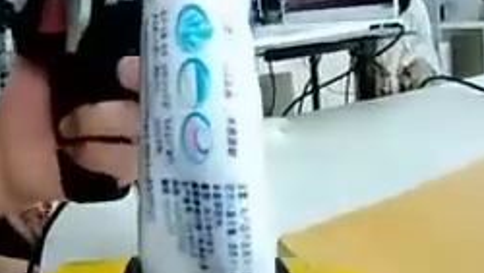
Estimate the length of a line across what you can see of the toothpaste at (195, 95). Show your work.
True size ≈ 2.7 cm
Edge pixels: (142, 97), (258, 93)
Size in pixels = √((258 − 142)² + (97 − 93)²) = 116 px
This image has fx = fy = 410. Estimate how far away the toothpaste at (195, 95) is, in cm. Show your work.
Distance = focal length × true size ÷ size in pixels = 410 × 2.7 ÷ 116 = 9.5 cm
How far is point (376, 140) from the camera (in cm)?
40.8
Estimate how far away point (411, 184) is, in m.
0.28
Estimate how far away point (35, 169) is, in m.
0.20
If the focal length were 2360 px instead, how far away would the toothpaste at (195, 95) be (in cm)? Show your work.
Distance = focal length × true size ÷ size in pixels = 2360 × 2.7 ÷ 116 = 54.9 cm
